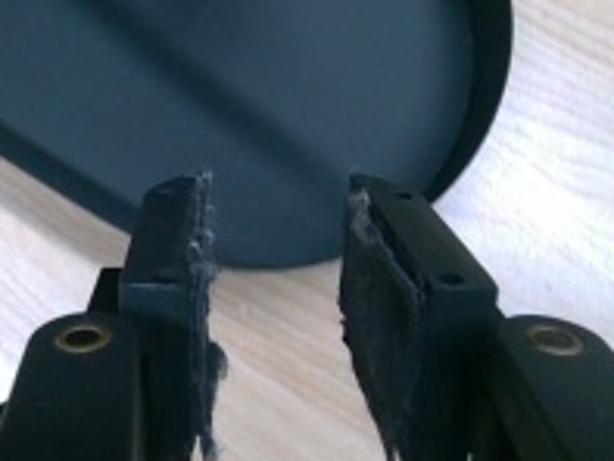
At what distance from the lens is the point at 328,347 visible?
224mm

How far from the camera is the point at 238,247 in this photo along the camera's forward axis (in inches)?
8.72

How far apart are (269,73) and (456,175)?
70 millimetres

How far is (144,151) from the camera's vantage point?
0.722 feet

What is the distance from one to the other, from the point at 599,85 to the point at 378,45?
7.9 centimetres

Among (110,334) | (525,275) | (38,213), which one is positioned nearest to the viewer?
(110,334)

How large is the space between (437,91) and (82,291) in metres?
0.136

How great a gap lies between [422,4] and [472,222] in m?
0.077

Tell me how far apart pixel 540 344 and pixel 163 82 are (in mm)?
175

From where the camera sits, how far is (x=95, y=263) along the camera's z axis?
21.6 centimetres

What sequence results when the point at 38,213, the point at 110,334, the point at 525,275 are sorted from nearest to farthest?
the point at 110,334
the point at 38,213
the point at 525,275

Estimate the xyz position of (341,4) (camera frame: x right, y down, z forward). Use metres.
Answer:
(0.011, -0.078, 0.234)

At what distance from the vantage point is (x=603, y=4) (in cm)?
25.1

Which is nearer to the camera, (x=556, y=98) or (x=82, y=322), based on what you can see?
(x=82, y=322)

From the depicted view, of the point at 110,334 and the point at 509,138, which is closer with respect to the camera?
the point at 110,334

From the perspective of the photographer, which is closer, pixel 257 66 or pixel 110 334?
pixel 110 334

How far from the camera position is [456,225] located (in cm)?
23.4

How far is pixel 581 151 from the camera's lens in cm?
24.4

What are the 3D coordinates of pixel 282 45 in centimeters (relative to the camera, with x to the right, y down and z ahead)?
(-0.9, -6.3, 22.9)

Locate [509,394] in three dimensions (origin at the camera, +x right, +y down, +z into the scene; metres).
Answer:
(0.020, 0.016, 0.071)

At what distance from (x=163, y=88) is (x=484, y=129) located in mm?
103

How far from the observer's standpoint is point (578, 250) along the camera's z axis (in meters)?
0.240

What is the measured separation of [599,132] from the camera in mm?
245
